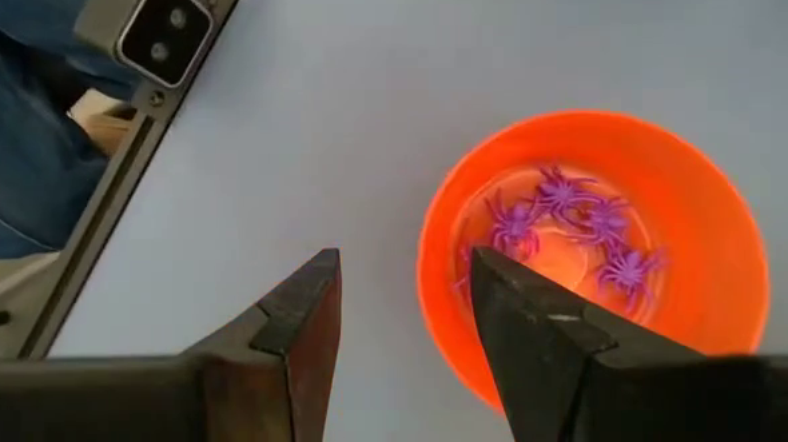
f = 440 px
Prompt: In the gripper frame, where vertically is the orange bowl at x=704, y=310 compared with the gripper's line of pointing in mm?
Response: Offset is 41 mm down.

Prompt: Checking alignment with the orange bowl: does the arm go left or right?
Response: Confirmed: right.

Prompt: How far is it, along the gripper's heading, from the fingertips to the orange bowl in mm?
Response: 43 mm forward.

